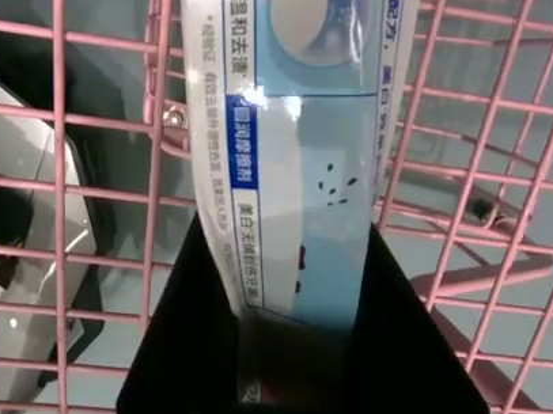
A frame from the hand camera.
The range from the camera to point (12,133) is 50.1 cm.
Seen from the camera, point (3,276) lies at a depth of 56.6 cm.
Along the camera's viewing axis, point (7,265) is 56.6 cm out.
Relative to the camera, point (12,227) sits at a depth of 53.5 cm.
